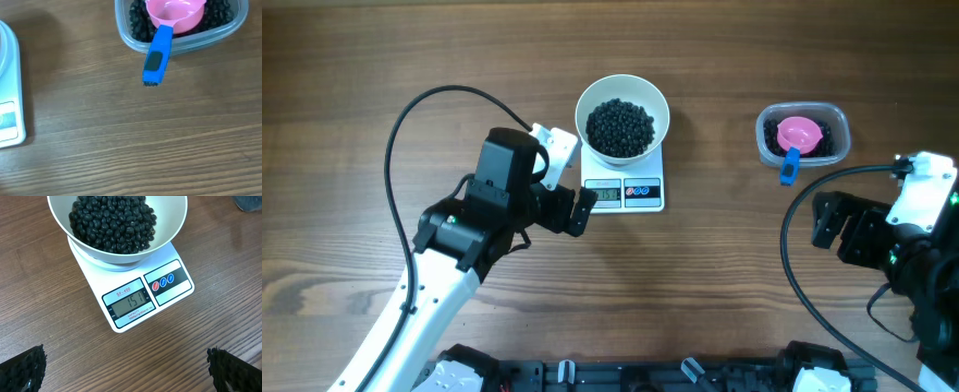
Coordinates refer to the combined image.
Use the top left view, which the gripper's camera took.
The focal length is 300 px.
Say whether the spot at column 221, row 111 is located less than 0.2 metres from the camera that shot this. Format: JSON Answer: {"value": false}
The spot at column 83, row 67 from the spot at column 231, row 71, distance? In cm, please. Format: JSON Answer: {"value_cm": 21.4}
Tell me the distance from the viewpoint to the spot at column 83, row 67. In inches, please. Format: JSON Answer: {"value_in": 17.6}
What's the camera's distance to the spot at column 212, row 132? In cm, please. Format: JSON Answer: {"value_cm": 38.8}
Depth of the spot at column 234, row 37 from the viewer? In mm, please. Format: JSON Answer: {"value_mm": 412}
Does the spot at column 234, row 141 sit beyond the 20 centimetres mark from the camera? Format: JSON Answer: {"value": true}
